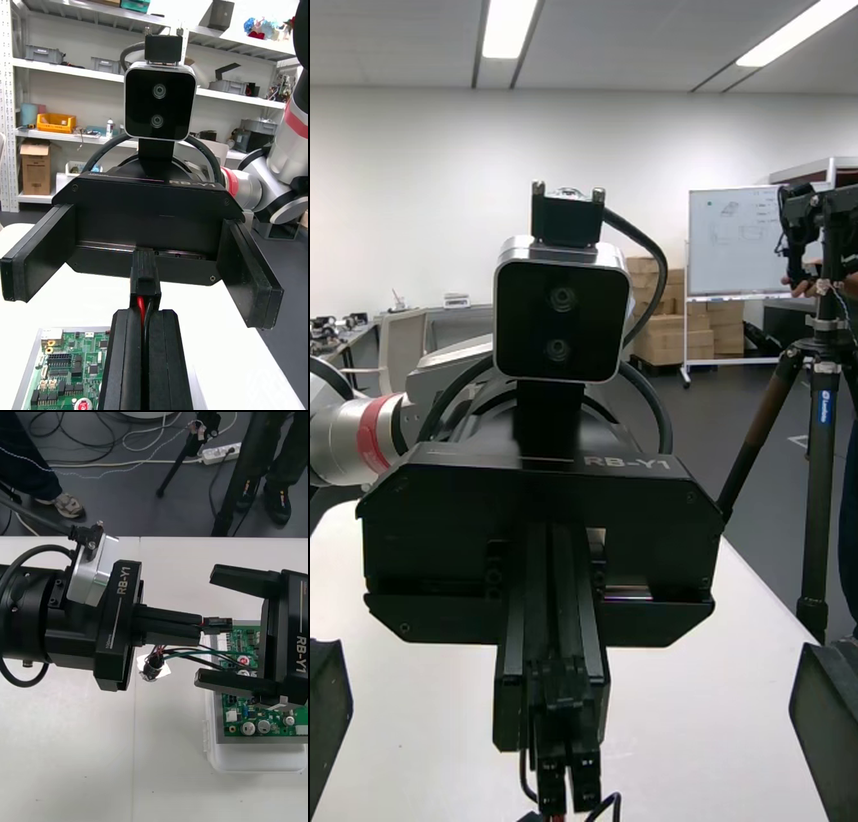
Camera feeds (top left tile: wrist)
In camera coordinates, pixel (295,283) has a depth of 2.01 m.
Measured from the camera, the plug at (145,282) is 0.11 m away.
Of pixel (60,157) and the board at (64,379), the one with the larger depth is pixel (60,157).
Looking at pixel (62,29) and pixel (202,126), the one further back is pixel (202,126).
